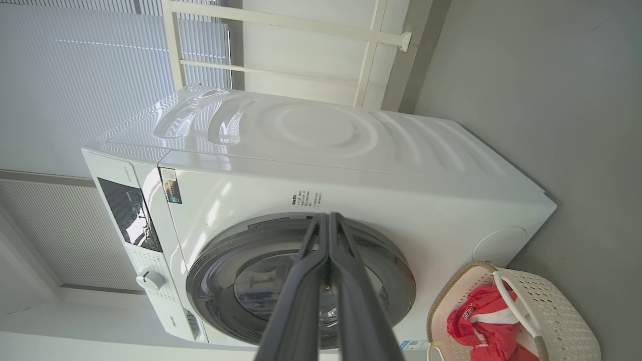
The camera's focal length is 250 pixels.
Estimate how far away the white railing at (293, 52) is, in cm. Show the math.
Actual size ≈ 91.2 cm
Edges: (169, 52), (374, 52)
Size in pixels = 374 − 169 = 205 px
Distance from the camera = focal length × actual size / size in pixels = 250 × 91.2 / 205 = 111.2 cm
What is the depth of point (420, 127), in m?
0.70
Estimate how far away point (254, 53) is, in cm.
121.8
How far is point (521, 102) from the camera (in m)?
0.58
